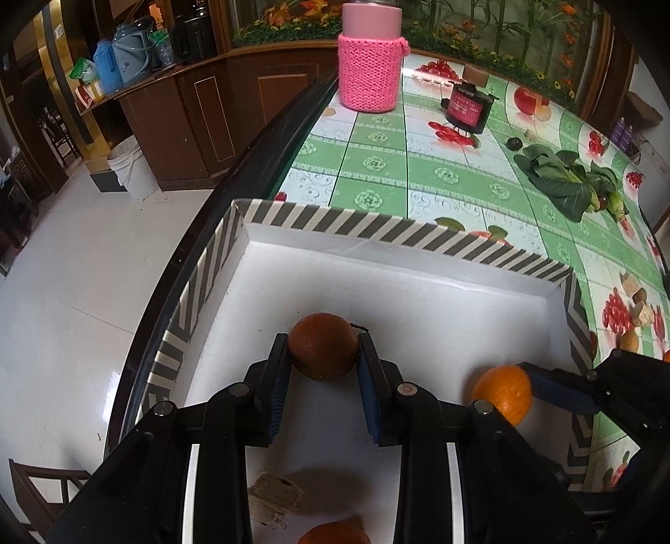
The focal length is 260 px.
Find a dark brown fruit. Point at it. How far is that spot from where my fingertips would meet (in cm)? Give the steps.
Where the fingertips would meet: pixel (322, 341), depth ≈ 13.1 cm
Dark brown fruit: pixel (322, 340), depth ≈ 10.1 cm
Ahead = object depth - fingertip depth = 10.1 - 13.1 = -3.0 cm
Right of the fingertips ≈ 0.0 cm
Down from the fingertips ≈ -0.8 cm
Distance = √(ahead² + right² + down²) = √((-3.0)² + 0.0² + (-0.8)²) = 3.1 cm
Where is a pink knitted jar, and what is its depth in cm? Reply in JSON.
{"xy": [371, 65], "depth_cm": 21.2}
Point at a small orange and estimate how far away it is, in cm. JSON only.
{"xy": [503, 386], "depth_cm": 8.6}
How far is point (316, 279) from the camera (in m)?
0.148
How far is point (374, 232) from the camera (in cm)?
13.6
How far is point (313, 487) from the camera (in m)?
0.090
